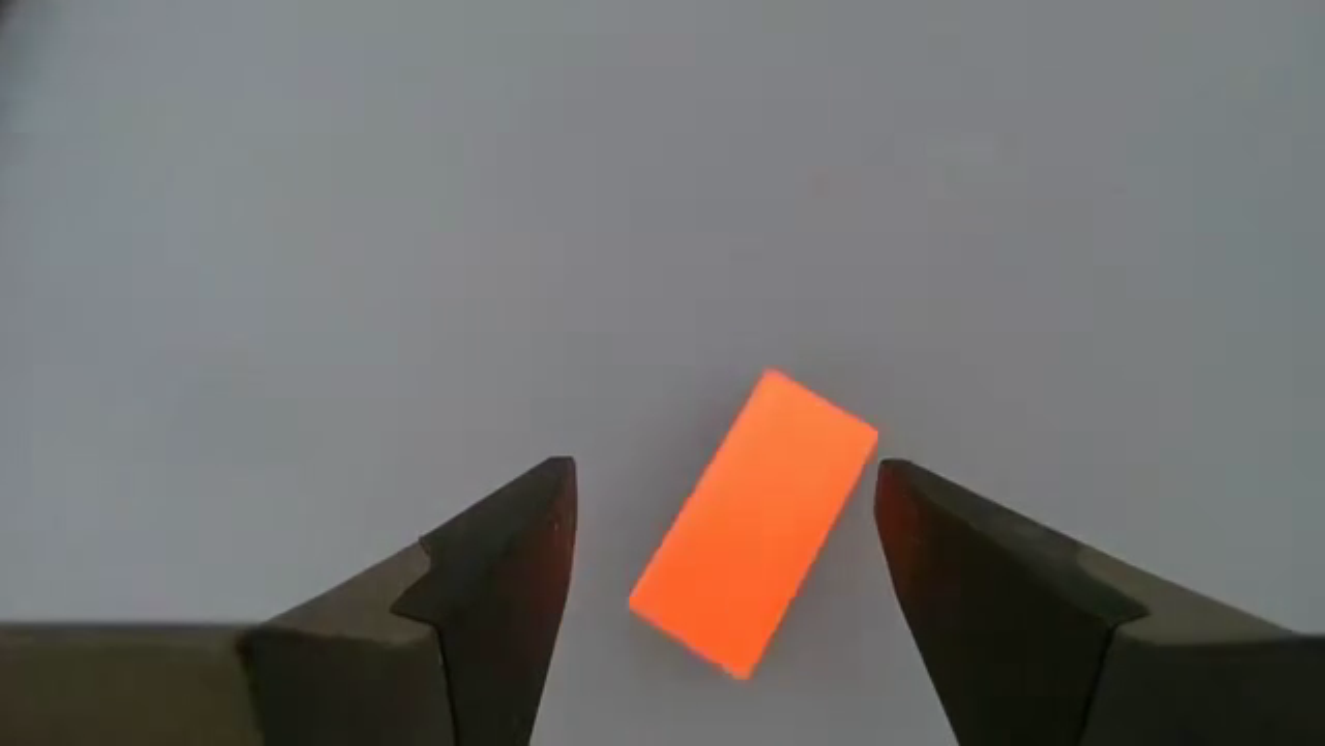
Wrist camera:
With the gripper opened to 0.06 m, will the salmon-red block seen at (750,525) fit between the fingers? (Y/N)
Y.
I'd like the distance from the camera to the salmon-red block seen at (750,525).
Close to 144 mm.
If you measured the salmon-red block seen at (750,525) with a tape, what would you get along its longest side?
It measures roughly 61 mm.
